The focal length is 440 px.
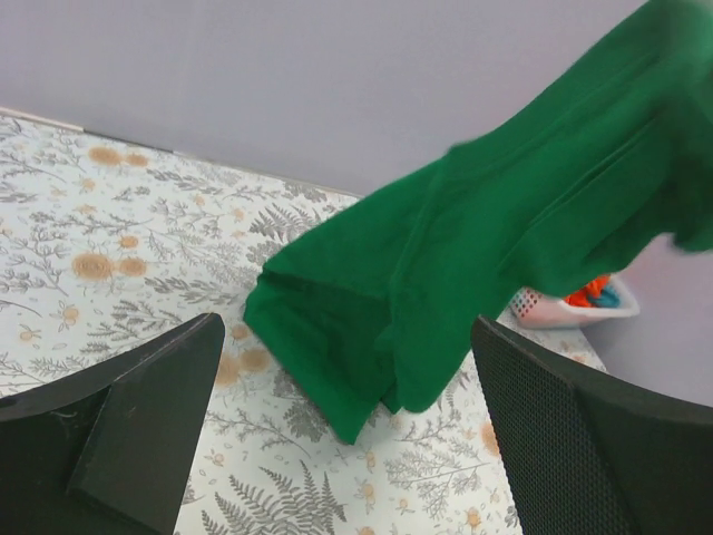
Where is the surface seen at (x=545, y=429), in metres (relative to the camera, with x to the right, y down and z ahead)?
(0.043, 0.034, 0.094)

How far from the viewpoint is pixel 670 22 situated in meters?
0.206

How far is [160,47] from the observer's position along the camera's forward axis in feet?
1.900

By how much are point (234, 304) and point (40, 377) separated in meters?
0.206

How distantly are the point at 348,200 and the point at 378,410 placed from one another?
411 mm

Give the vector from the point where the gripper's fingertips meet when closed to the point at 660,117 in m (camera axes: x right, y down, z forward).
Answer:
(0.158, -0.095, 0.067)

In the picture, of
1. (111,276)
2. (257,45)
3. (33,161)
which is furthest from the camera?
(257,45)

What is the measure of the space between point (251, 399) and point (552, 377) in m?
0.407

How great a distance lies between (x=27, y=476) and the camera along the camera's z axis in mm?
61

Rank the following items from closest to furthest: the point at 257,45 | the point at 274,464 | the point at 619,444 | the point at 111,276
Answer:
the point at 619,444 → the point at 274,464 → the point at 111,276 → the point at 257,45

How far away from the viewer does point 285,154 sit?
2.468 feet

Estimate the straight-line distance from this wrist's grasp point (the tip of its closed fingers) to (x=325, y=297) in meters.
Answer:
0.328

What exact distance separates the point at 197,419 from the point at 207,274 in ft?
1.422

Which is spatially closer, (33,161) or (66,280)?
(66,280)

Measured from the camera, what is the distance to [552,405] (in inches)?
3.57

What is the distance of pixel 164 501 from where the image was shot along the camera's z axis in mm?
105

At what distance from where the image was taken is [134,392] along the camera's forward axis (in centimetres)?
9.0

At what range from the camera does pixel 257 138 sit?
2.351 feet

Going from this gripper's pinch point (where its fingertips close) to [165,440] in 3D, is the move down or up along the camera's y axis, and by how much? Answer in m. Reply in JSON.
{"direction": "down", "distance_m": 0.023}

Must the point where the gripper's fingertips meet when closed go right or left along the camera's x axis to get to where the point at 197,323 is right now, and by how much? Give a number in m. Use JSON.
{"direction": "left", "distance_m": 0.044}

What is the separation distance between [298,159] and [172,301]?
0.374m

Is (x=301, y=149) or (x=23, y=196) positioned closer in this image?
(x=23, y=196)

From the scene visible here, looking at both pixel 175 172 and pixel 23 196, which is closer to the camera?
pixel 23 196

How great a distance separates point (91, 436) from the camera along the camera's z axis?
0.249 ft

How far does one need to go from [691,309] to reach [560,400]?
2.843ft

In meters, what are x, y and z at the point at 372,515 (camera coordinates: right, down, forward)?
(0.025, 0.242, 0.432)

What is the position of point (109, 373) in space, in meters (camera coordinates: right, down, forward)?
(-0.050, 0.022, 0.091)
